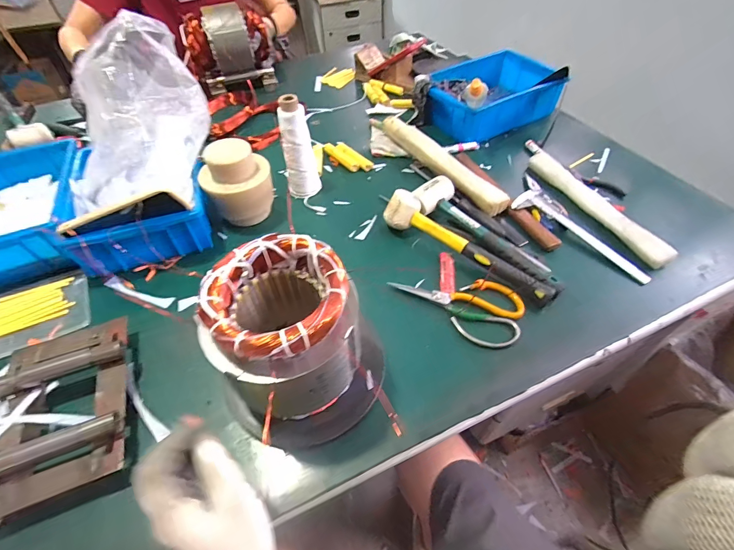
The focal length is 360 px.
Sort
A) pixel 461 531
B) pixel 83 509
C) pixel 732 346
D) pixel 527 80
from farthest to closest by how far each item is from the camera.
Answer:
pixel 732 346 → pixel 527 80 → pixel 461 531 → pixel 83 509

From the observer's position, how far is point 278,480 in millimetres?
379

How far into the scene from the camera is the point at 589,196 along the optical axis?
0.627 m

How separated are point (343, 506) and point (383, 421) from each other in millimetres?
788

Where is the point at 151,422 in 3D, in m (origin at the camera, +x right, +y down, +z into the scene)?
(-0.251, 0.171, 0.418)

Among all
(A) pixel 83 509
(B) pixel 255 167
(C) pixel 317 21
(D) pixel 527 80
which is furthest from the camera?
(C) pixel 317 21

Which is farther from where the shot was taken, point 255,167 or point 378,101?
point 378,101

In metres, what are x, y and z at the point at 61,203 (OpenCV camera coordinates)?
(-0.466, -0.109, 0.549)

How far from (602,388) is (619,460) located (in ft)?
0.968

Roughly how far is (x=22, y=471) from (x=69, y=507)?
6.6cm

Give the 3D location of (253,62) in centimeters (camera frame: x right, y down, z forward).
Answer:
(-30.2, -56.4, 95.4)

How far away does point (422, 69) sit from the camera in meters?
1.068

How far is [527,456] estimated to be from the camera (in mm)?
1081

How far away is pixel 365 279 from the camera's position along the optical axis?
0.566 meters

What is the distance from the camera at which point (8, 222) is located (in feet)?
1.948

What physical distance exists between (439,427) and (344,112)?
77.1 cm

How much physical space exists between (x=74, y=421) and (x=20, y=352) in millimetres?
127

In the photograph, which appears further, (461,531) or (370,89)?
(370,89)

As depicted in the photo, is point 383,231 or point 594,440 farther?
point 594,440

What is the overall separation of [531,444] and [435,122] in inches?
38.72

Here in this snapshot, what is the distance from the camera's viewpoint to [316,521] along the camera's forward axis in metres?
1.001

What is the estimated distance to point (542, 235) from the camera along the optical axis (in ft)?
1.913

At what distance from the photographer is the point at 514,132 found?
0.822 metres
